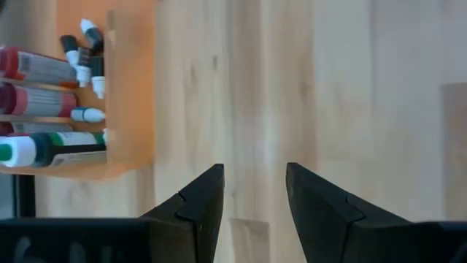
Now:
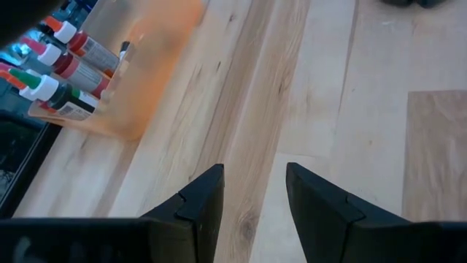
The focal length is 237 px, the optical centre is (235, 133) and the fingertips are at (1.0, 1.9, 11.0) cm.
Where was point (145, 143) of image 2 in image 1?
[163, 163]
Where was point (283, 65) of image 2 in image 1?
[298, 60]
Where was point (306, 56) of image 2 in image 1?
[323, 46]
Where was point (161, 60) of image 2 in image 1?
[138, 57]
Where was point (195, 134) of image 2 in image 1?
[220, 145]
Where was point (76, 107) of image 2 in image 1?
[68, 154]
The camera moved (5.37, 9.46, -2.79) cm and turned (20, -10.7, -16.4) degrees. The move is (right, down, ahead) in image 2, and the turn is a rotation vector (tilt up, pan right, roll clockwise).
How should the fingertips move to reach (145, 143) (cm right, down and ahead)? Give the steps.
Match in image 1: (163, 163)
Lens distortion: small
Without the rotation = (163, 163) rotated by (-20, 10.7, 16.4) degrees = (187, 233)
Disparity in y = 233 - 143 = 90 px
Pixels from centre = 233 - 133 = 100 px
Depth = (focal length * move down - pixels from centre * move ahead) / disparity = (237 * 9.46 - 100 * (-2.79)) / 90 = (2242.02 - (-279)) / 90 = 2521.02 / 90 = 28.0 cm
Right of the camera = (x - centre x) * depth / focal length = (145 - 235) * 28.0 / 237 = -10.6 cm
Down from the camera = (y - centre y) * depth / focal length = (143 - 133) * 28.0 / 237 = 1.2 cm
From the fingertips = (right, down, depth) - fingertips = (-10.6, 1.2, 28.0) - (1.0, 1.9, 11.0) = (-11.6, -0.7, 17.0) cm
Between the fingers? no
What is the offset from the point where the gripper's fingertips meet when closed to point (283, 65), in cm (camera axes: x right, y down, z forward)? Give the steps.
Match in image 1: (298, 60)
Lens distortion: small
Without the rotation = (298, 60) rotated by (-20, 10.7, 16.4) degrees = (353, 170)
Disparity in y = 170 - 65 = 105 px
Pixels from centre = 170 - 133 = 37 px
Depth = (focal length * move down - pixels from centre * move ahead) / disparity = (237 * 9.46 - 37 * (-2.79)) / 105 = (2242.02 - (-103.23)) / 105 = 2345.25 / 105 = 22.3 cm
Right of the camera = (x - centre x) * depth / focal length = (283 - 235) * 22.3 / 237 = 4.5 cm
Down from the camera = (y - centre y) * depth / focal length = (65 - 133) * 22.3 / 237 = -6.4 cm
From the fingertips = (right, down, depth) - fingertips = (4.5, -6.4, 22.3) - (1.0, 1.9, 11.0) = (3.5, -8.3, 11.3) cm
Between the fingers? no
